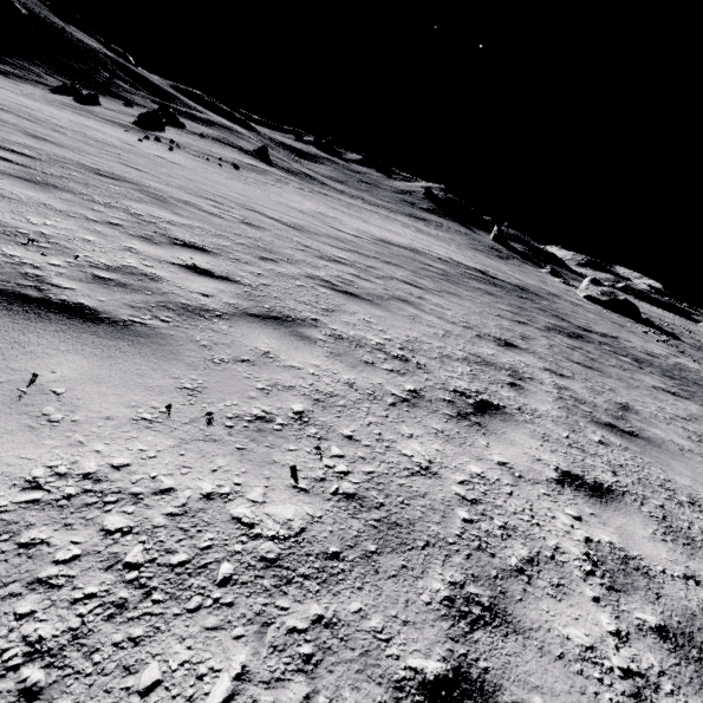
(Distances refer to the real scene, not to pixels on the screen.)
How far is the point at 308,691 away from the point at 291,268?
5614 mm

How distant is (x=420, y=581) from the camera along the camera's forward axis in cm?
148

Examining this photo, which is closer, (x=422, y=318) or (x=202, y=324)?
(x=202, y=324)

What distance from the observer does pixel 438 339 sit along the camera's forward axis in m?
5.49

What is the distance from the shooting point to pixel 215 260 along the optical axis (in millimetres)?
4828

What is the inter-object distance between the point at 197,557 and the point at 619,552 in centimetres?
234

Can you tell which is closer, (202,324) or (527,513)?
(527,513)

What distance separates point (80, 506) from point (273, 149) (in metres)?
76.7

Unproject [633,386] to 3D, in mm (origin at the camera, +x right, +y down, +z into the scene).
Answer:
(6266, 779, 8257)

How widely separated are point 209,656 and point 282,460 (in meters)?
0.89

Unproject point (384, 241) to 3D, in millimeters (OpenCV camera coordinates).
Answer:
(1562, -5160, 17646)

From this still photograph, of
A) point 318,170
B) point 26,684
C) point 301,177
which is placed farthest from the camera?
point 318,170

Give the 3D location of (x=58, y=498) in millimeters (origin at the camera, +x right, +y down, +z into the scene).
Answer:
(-967, 483, 1272)

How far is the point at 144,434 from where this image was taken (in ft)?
5.52

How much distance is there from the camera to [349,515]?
5.49ft

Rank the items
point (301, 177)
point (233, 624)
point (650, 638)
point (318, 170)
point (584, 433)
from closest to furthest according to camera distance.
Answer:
point (233, 624)
point (650, 638)
point (584, 433)
point (301, 177)
point (318, 170)

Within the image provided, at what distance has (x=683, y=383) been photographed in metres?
12.4

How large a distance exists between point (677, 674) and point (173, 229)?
6347mm

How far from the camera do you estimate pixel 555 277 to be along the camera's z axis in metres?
53.7

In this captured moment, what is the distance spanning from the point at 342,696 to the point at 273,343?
2411mm

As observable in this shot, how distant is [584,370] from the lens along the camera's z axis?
25.6 ft

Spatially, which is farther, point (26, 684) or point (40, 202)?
point (40, 202)

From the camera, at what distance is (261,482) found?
1668 mm
